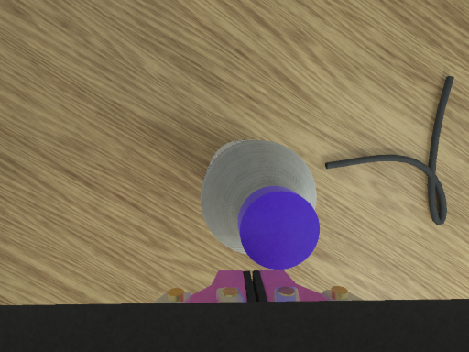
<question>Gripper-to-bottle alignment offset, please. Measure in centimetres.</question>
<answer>1 cm to the right and 3 cm up to line up with the bottle.</answer>
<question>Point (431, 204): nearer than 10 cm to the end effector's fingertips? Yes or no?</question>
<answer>no</answer>
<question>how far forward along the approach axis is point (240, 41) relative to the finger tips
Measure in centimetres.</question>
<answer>20 cm in the pointing direction.</answer>
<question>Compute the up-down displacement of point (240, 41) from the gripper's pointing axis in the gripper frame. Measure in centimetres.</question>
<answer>15 cm up in the tool frame.</answer>
